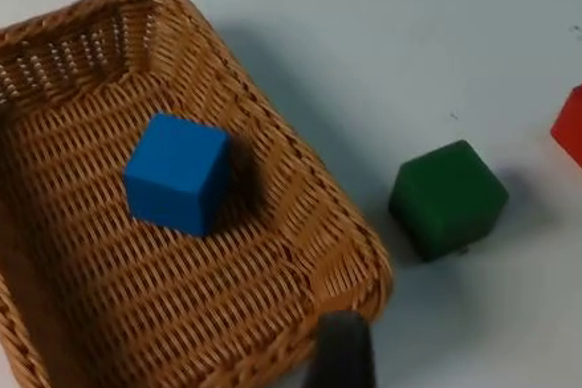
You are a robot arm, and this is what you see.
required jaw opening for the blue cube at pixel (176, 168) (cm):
6.3
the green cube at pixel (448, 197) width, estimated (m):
0.065
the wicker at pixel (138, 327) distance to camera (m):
0.473
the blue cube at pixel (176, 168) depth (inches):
18.8
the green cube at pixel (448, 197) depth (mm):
489
